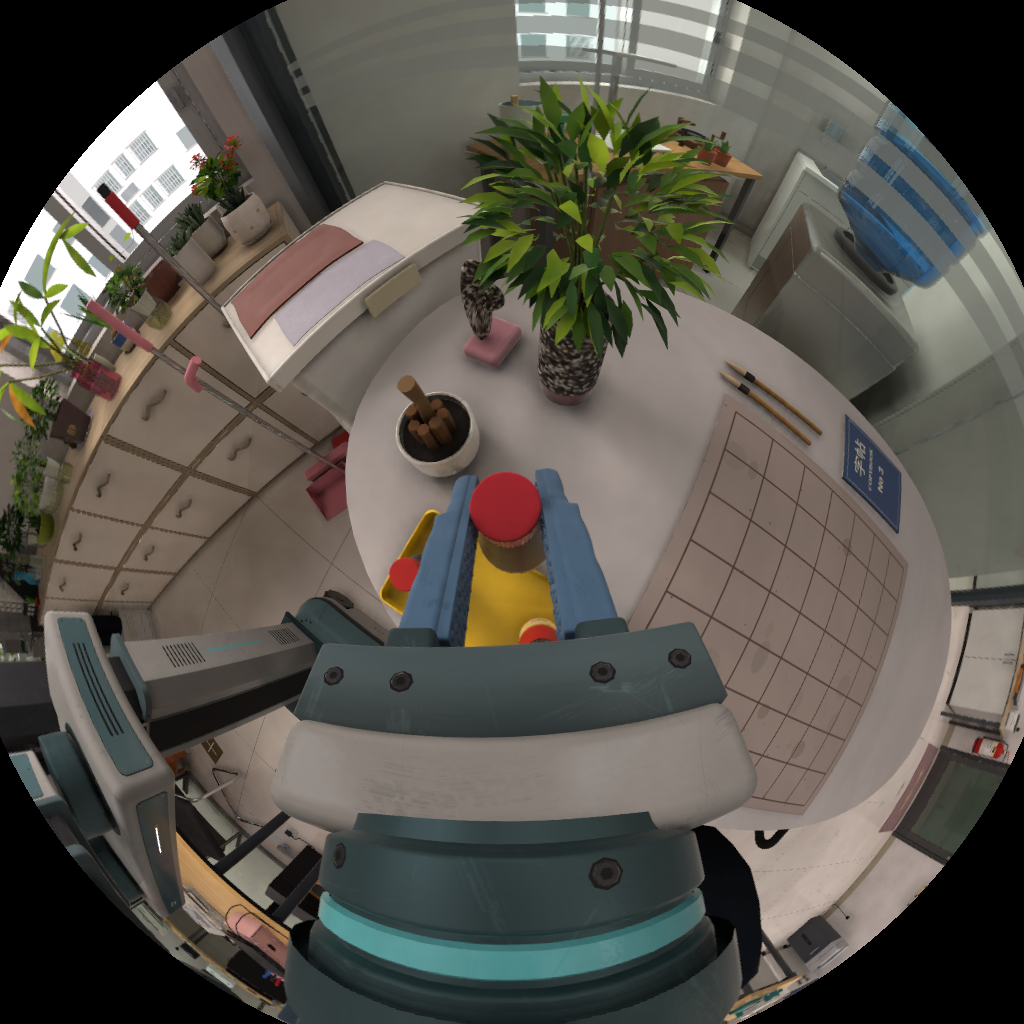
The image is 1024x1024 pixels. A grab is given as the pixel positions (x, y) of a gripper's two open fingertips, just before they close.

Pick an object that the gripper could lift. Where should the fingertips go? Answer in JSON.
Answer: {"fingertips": [[400, 406], [431, 387]]}

